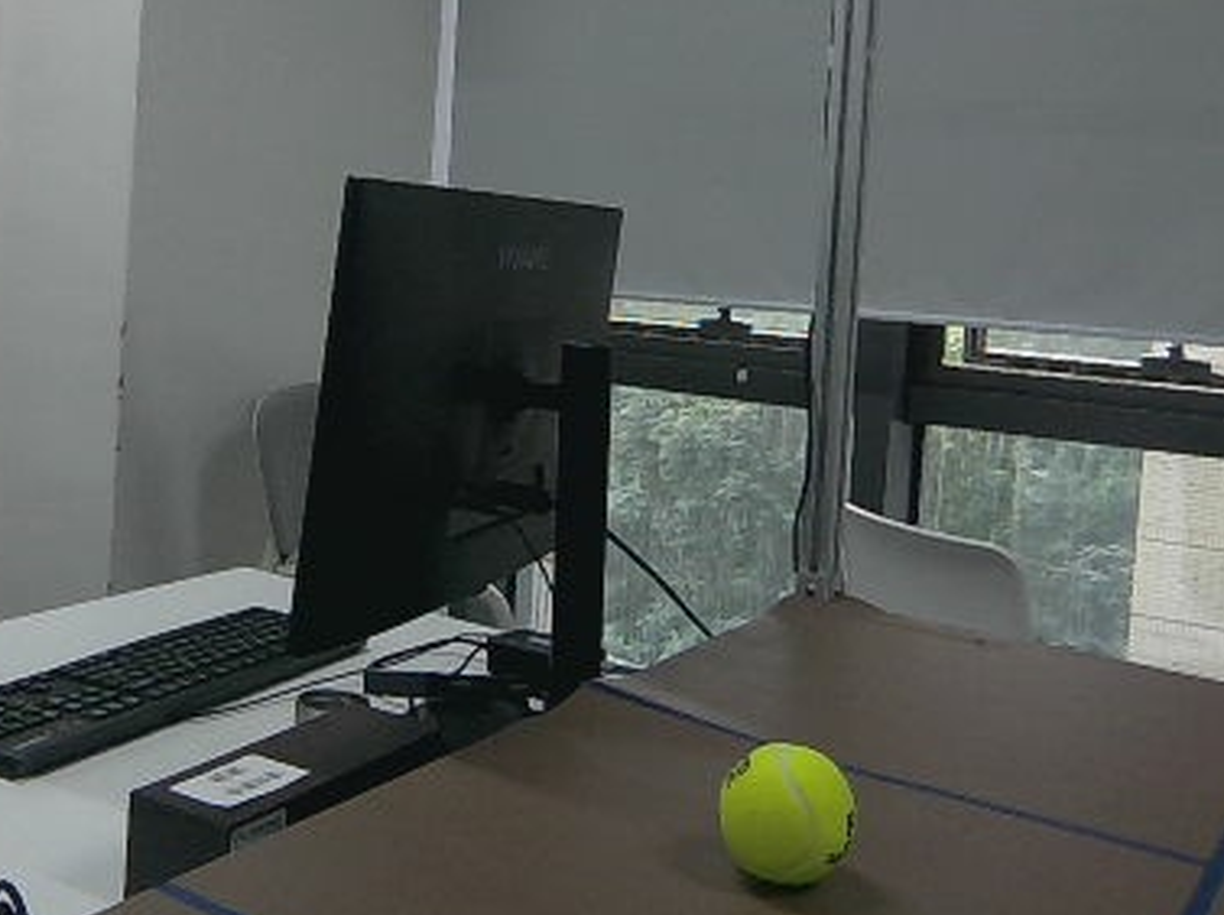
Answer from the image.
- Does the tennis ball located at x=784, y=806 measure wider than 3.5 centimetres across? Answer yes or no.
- Yes.
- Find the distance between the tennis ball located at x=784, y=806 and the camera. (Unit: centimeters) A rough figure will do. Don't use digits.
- Seventy-five centimetres.
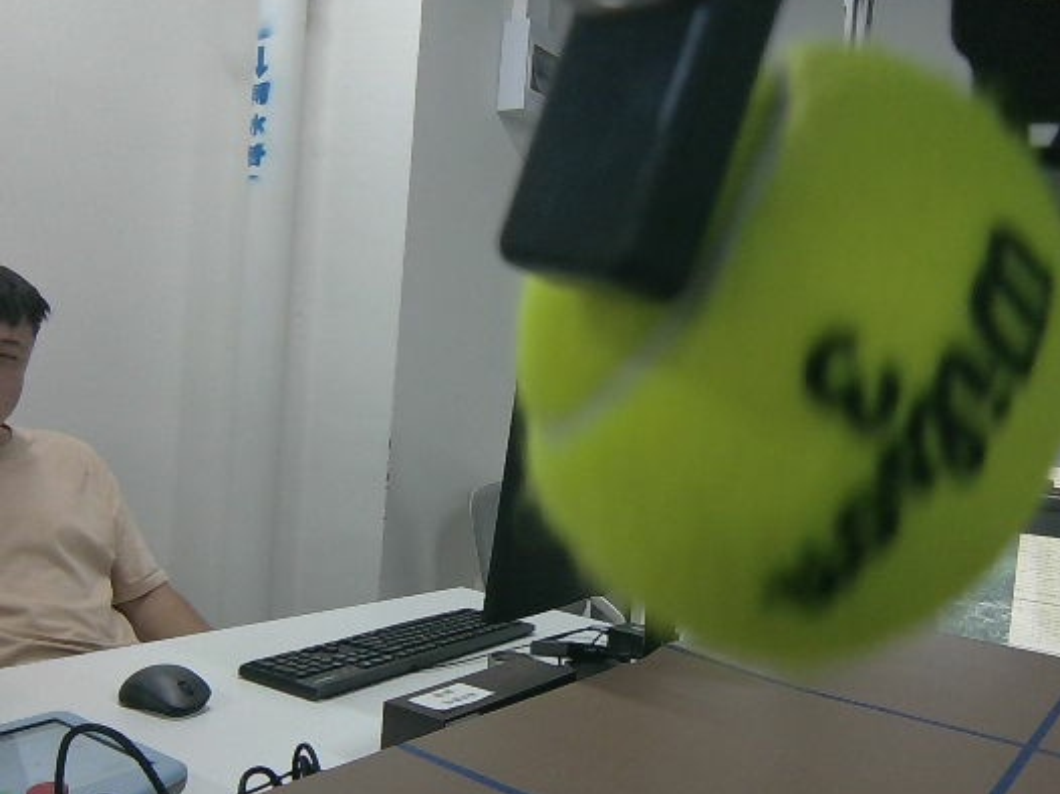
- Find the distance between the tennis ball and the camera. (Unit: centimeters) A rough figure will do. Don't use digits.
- Nine centimetres.
